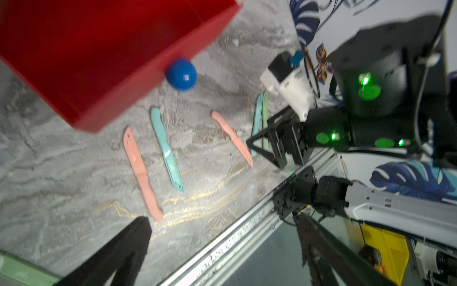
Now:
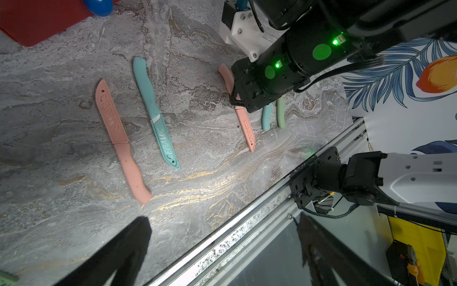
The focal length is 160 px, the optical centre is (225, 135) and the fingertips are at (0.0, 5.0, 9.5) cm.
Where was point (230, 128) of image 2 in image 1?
[224, 157]
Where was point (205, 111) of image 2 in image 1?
[204, 144]
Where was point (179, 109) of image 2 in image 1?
[185, 144]
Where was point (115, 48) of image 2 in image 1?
[137, 101]
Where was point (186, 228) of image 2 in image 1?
[189, 239]
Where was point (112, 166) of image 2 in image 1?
[134, 192]
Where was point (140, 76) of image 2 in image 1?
[156, 122]
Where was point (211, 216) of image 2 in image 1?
[208, 229]
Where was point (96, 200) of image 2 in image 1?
[123, 219]
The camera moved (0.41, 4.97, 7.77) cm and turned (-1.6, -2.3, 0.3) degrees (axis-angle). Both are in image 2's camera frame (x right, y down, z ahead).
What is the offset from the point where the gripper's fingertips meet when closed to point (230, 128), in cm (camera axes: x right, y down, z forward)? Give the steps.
Same point in image 1: (224, 157)
Lens distortion: small, but non-square pixels can throw off triangulation
Estimated depth ≈ 30.7 cm
Right of the camera = (x - centre x) × depth / focal length = (230 - 225) × 30.7 / 160 = 1.0 cm
Down from the camera = (y - centre y) × depth / focal length = (128 - 135) × 30.7 / 160 = -1.3 cm
Offset = (right, down, depth) - fingertips = (1.0, -1.3, 30.7) - (0.0, 5.0, 9.5) = (1.0, -6.3, 21.2) cm
Between the fingers? no
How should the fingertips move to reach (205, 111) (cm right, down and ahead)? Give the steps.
Same point in image 1: (204, 144)
Lens distortion: small, but non-square pixels can throw off triangulation
Estimated depth ≈ 28.6 cm
Right of the camera ≈ -3.5 cm
Down from the camera ≈ -4.0 cm
Offset = (right, down, depth) - fingertips = (-3.5, -4.0, 28.6) - (0.0, 5.0, 9.5) = (-3.5, -9.0, 19.1) cm
Between the fingers? no
